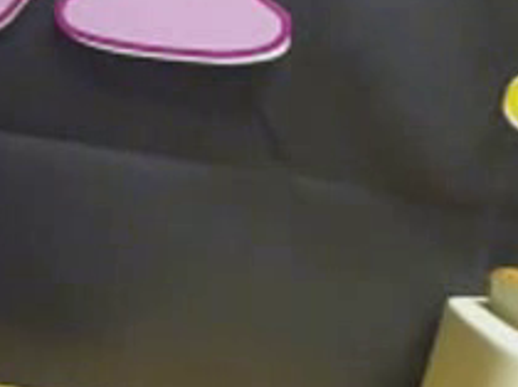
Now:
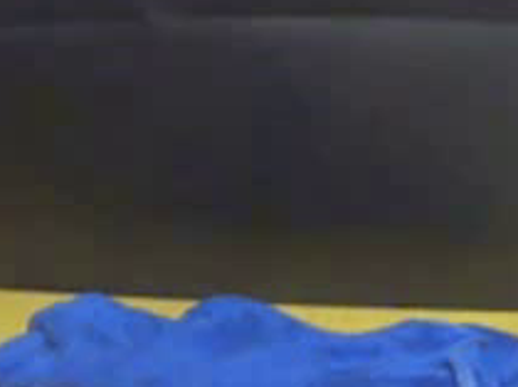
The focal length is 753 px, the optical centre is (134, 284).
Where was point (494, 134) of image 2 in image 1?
[81, 244]
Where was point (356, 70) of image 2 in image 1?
out of view
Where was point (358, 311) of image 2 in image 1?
out of view
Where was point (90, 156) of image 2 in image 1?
out of view
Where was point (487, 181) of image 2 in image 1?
[70, 284]
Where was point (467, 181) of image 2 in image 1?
[52, 282]
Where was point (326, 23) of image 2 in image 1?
out of view
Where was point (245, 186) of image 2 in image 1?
out of view
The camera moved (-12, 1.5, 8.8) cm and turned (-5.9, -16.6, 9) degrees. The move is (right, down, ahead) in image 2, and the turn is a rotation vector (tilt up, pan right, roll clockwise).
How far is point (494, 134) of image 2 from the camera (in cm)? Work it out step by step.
Match in image 1: (81, 244)
Lens distortion: too large to triangulate
Estimated depth: about 41.5 cm
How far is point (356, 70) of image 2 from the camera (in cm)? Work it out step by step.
Match in image 1: out of view, so can't triangulate
Estimated depth: about 42.3 cm
